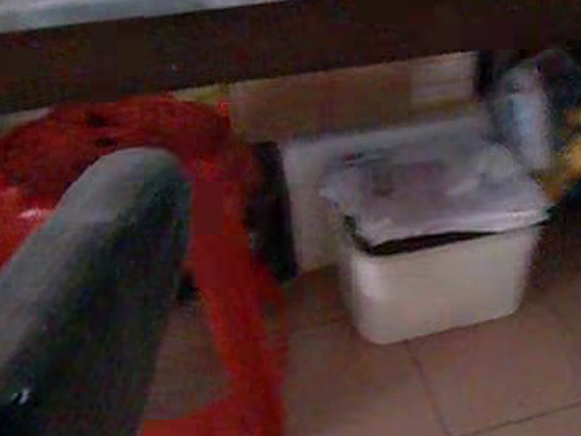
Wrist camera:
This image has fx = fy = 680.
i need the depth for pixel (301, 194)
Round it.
41 inches

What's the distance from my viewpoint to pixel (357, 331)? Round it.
43 inches

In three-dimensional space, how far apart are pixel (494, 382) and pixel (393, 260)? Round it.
9 inches

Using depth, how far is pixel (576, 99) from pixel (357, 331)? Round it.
20 inches

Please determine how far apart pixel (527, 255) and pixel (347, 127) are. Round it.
14 inches

